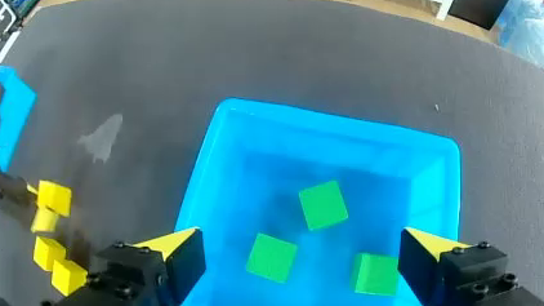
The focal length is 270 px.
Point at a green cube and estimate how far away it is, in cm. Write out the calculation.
Location: (324, 207)
Edge pixels: (303, 212), (342, 199)
Size in the image = sqrt((342 - 303)^2 + (212 - 199)^2) = 41 px
Actual size: about 2.9 cm
Depth = focal length * actual size / size in the image = 270 * 2.9 / 41 = 19.1 cm
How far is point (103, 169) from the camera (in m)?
0.233
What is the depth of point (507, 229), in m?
0.209
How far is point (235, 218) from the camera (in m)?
0.210
